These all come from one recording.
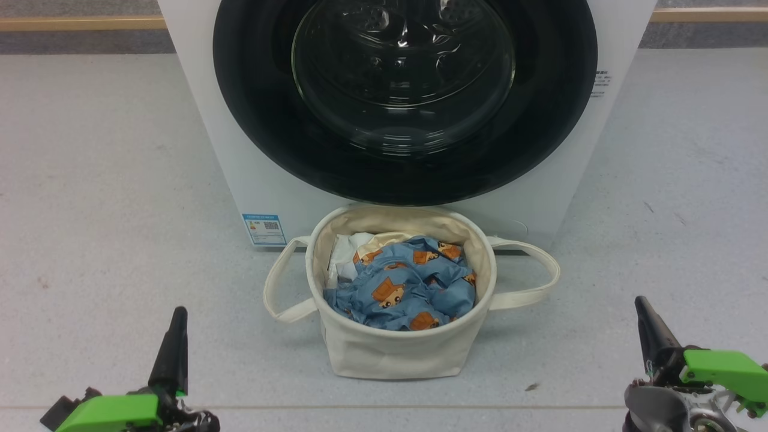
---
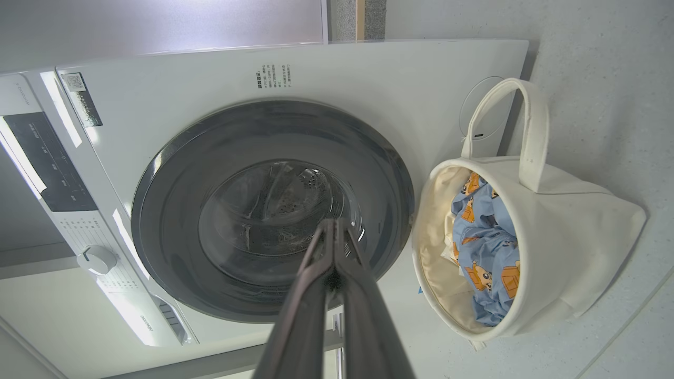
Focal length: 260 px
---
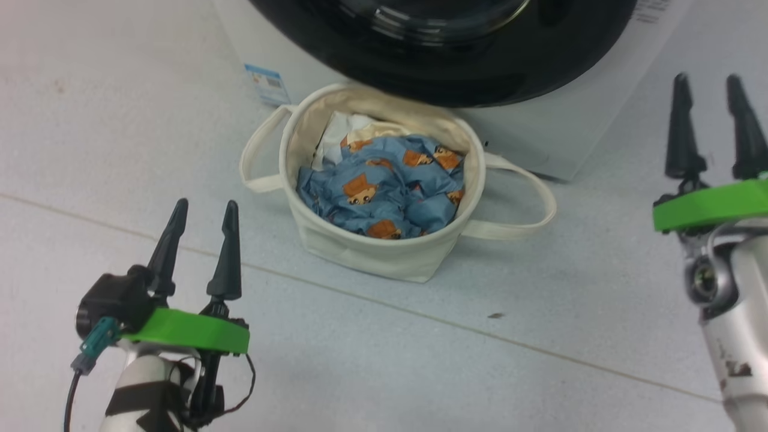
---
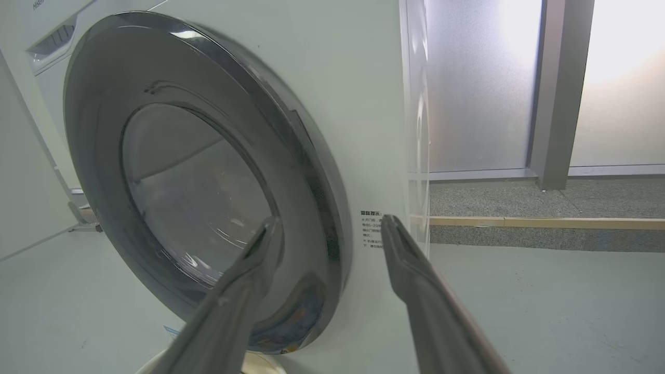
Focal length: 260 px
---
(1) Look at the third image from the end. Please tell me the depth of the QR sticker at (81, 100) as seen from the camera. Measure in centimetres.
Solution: 33.8 cm
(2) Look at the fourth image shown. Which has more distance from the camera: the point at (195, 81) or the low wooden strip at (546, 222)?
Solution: the low wooden strip at (546, 222)
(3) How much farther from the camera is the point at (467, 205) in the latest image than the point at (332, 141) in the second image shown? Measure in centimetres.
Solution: 59.5 cm
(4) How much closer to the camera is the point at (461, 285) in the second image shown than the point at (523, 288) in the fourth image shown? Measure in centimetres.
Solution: 19.6 cm
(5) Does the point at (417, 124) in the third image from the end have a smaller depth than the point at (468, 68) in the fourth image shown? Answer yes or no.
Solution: yes
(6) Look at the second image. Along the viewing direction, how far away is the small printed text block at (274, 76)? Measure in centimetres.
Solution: 36.0 cm
